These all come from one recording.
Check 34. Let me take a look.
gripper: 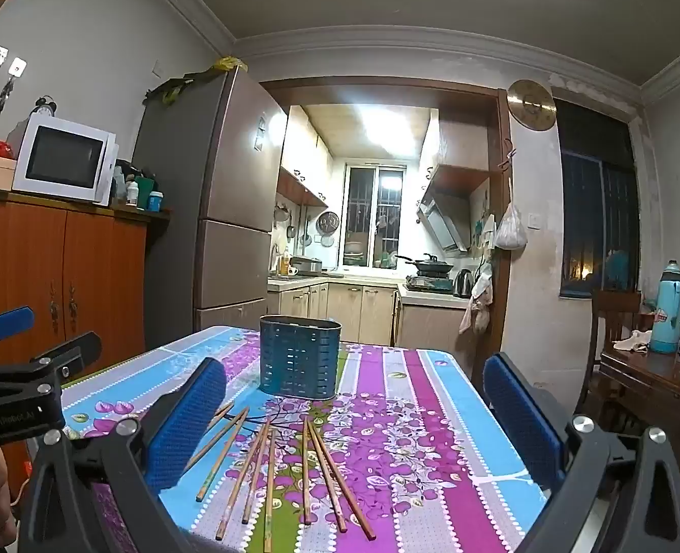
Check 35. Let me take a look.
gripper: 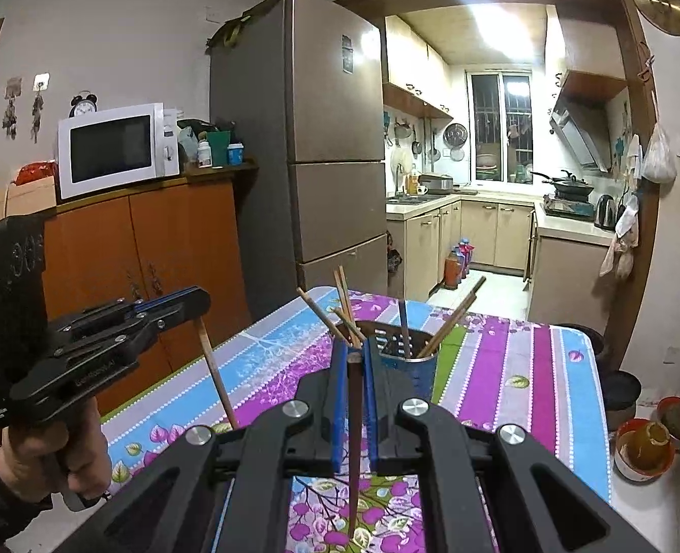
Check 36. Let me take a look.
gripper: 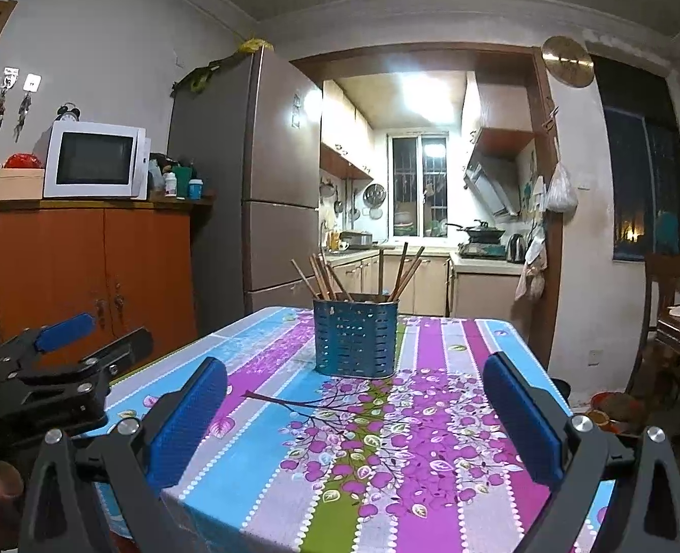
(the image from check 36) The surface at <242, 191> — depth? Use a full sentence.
Along the camera's viewing axis, the surface at <242, 191> is 1.14m out.

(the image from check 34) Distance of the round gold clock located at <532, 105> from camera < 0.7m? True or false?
false

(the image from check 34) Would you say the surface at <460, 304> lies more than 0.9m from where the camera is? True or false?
true

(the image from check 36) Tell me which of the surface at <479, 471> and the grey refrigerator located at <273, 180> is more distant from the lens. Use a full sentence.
Comparing how far the surface at <479, 471> and the grey refrigerator located at <273, 180> are from the camera, the farther is the grey refrigerator located at <273, 180>.

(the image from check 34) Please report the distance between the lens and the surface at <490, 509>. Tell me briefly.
The surface at <490, 509> lies at roughly 0.25m from the camera.

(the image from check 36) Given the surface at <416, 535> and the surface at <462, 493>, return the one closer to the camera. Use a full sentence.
Between the surface at <462, 493> and the surface at <416, 535>, the nearer to the camera turns out to be the surface at <416, 535>.

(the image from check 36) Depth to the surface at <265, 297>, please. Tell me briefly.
From the lens, the surface at <265, 297> is about 1.24m away.

